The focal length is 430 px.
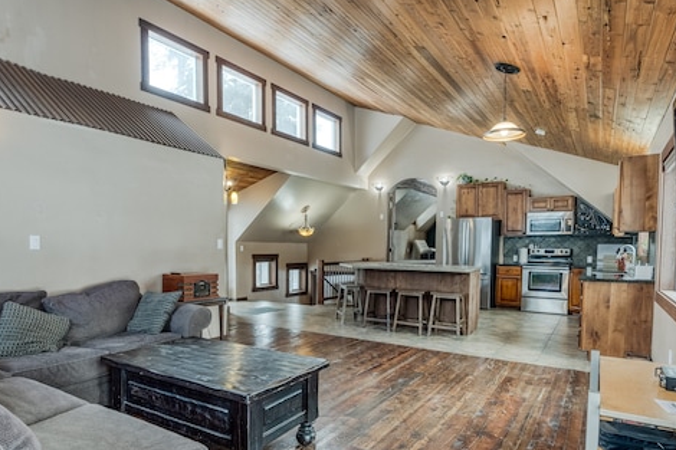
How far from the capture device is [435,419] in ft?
9.92

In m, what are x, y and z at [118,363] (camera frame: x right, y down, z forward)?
(-1.41, 0.89, 2.66)

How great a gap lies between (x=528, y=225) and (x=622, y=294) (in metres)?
3.71

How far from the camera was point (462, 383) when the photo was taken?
3846mm

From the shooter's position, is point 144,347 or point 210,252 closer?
point 144,347

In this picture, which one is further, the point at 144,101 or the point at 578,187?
the point at 578,187

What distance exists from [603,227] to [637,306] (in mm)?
3725

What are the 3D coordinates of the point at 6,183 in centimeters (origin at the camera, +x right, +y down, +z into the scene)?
(-261, -33, 326)

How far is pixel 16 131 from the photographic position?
332 centimetres

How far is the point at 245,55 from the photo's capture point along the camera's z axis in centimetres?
612

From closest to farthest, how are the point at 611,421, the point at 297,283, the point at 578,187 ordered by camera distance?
1. the point at 611,421
2. the point at 578,187
3. the point at 297,283

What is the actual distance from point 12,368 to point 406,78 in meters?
4.64

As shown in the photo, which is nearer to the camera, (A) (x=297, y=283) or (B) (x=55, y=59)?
(B) (x=55, y=59)

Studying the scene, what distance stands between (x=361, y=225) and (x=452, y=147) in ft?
8.32

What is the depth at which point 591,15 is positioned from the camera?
8.60 feet

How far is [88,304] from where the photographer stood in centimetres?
348

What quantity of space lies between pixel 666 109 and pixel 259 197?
6.12 m

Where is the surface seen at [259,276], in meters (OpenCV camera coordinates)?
(-1.78, 1.17, 9.59)

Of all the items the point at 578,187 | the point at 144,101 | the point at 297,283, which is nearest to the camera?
the point at 144,101

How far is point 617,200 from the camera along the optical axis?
16.2 feet

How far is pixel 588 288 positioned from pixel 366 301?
2.89 metres

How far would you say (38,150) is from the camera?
3.45m

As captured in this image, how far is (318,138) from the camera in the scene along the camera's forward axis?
26.2 ft
